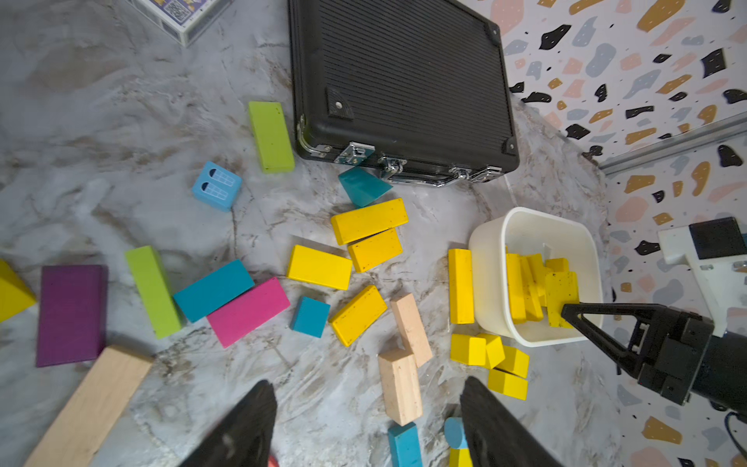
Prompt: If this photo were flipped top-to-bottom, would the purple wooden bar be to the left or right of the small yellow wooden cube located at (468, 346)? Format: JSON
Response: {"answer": "left"}

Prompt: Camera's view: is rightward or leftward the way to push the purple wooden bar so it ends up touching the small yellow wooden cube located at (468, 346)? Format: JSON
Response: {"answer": "rightward"}

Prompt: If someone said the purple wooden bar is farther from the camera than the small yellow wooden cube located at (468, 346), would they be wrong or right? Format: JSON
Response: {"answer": "wrong"}

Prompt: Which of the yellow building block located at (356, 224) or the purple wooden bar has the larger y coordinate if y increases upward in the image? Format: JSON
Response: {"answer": "the yellow building block"}

